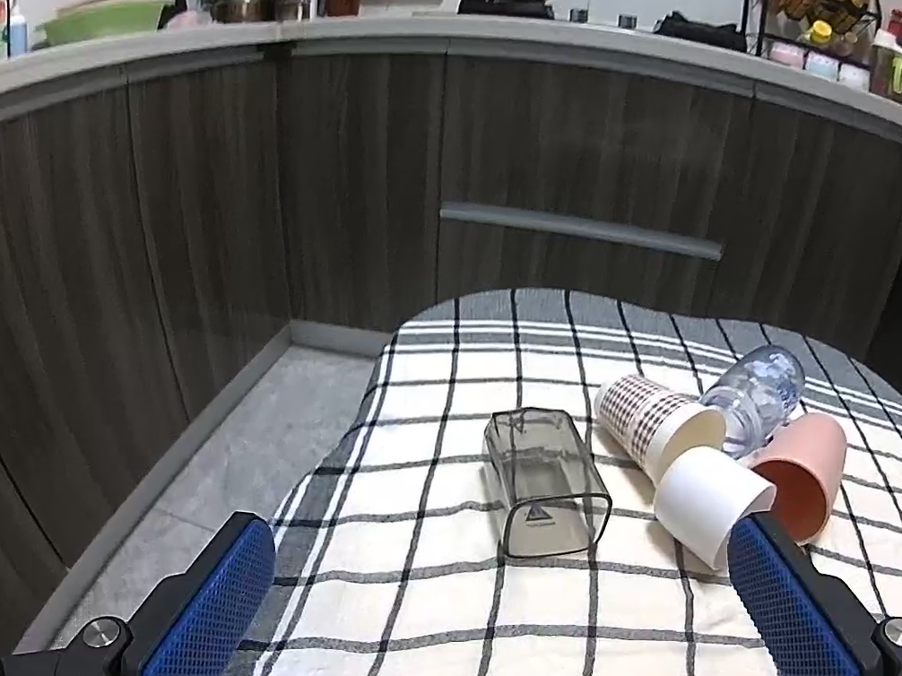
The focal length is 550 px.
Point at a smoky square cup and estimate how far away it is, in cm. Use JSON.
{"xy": [544, 483], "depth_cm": 31.9}
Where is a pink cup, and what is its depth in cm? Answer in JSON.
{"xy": [804, 479], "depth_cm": 33.9}
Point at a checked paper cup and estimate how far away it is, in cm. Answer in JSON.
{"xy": [652, 420], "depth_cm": 38.5}
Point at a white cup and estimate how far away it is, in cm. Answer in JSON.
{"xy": [710, 501], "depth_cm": 31.8}
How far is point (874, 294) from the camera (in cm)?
101.1
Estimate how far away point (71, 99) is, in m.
0.51
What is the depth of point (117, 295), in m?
0.71
